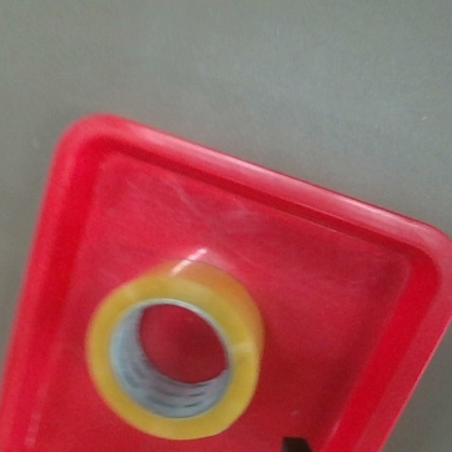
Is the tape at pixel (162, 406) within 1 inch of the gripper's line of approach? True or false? false
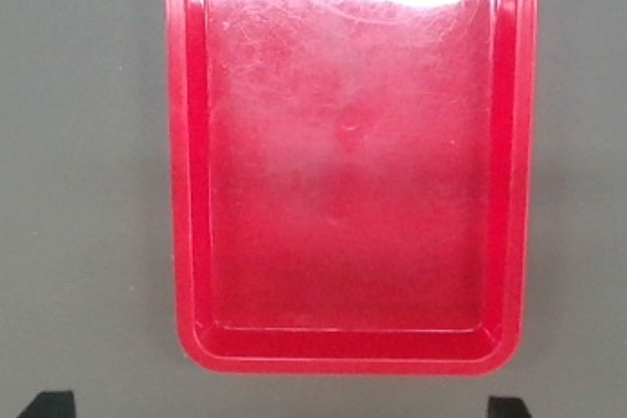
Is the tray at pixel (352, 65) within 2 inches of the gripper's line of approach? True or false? false
